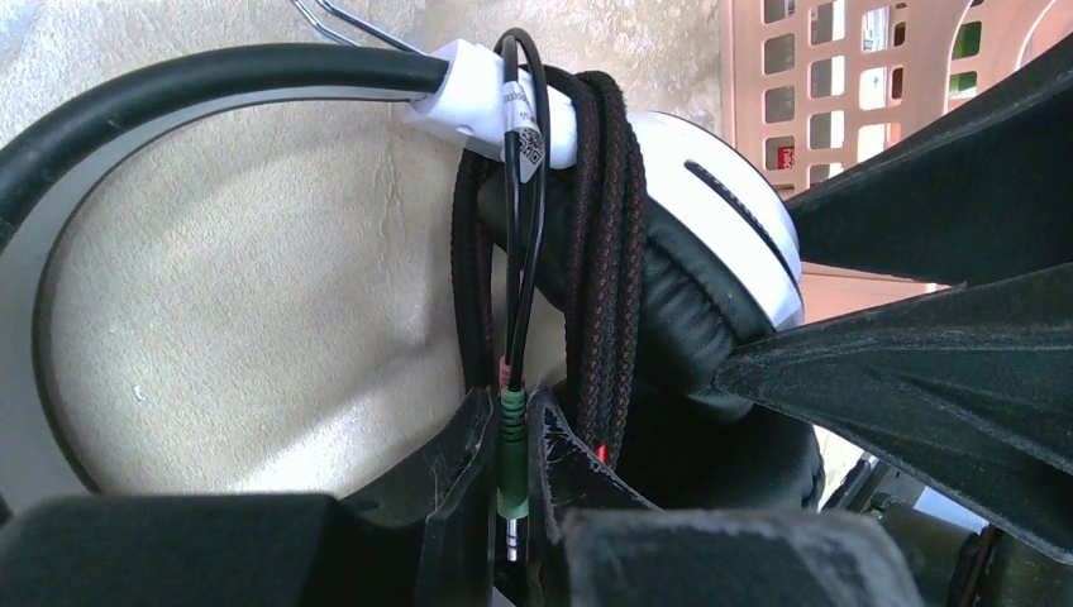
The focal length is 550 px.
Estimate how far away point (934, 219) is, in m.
0.14
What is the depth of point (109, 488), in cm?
13.3
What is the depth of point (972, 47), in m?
0.24
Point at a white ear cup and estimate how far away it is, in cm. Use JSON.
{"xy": [724, 220], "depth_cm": 12.0}
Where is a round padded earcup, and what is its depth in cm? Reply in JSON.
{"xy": [702, 315], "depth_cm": 12.1}
